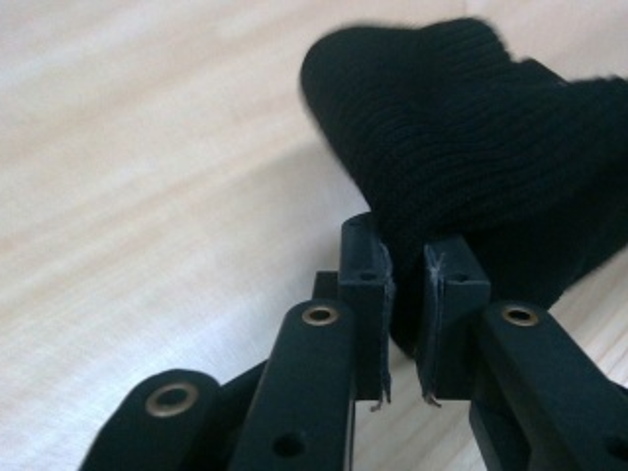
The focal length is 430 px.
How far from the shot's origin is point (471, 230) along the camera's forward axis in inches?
3.44

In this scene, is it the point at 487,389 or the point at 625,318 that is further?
the point at 625,318

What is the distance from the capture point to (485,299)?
72mm

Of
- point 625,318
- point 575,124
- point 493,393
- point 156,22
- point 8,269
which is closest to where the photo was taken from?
point 493,393

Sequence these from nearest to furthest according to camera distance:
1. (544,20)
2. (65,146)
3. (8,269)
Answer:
(8,269), (65,146), (544,20)

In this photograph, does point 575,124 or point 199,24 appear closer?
point 575,124

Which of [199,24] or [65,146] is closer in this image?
[65,146]

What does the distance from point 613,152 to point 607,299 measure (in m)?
0.064

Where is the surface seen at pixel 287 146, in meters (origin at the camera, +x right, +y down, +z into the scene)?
(-0.010, -0.037, 0.179)

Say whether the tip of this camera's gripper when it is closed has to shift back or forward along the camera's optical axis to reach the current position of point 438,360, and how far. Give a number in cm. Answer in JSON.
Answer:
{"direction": "back", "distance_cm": 3.4}

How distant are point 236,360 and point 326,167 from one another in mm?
80

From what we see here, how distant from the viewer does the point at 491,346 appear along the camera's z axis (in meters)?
0.066

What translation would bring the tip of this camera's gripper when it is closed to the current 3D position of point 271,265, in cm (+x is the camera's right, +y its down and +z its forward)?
(-3.5, 0.3, 3.7)

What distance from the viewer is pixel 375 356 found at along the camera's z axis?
8.0 cm

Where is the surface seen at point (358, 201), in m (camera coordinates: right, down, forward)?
(0.017, -0.013, 0.161)

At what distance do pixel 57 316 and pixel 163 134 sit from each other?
8.4 cm

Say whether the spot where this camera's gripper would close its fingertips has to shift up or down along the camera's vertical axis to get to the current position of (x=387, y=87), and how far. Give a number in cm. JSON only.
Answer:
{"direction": "up", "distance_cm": 4.1}

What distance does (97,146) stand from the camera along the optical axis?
0.188 m

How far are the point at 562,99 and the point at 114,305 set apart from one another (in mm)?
144

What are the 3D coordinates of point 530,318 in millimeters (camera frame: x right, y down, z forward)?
(37, 14, 69)

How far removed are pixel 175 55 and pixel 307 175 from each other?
104mm

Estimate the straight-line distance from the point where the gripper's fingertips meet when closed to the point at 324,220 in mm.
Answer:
50

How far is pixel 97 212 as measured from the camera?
169 millimetres

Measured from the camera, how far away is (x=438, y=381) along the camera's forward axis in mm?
80

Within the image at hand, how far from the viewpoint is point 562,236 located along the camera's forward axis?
3.74 inches

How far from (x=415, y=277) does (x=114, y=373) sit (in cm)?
10.0

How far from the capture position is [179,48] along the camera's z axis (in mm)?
221
